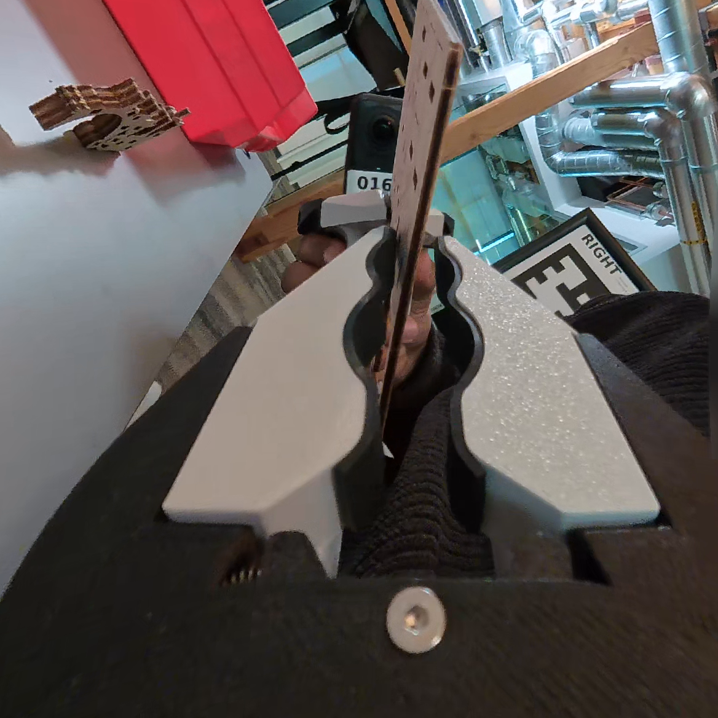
Tell me whether point x=444, y=397 is closer to the camera than point x=265, y=520.
(A) No
(B) Yes
A
Looking at this photo, is point x=583, y=75 or point x=60, y=391 farther from where the picture was taken?
(A) point x=60, y=391
(B) point x=583, y=75
B
Which one is closer to the lens, point x=645, y=509 or point x=453, y=364, in this image?
(A) point x=645, y=509
(B) point x=453, y=364
A
depth from camera for point x=402, y=364
(A) 25.7 in
(B) 47.8 in
(C) 13.8 in
(D) 7.4 in
C
Measure how far point x=265, y=520 and point x=402, y=364 are from each other.
(A) 19.0 in
(B) 11.2 in
B
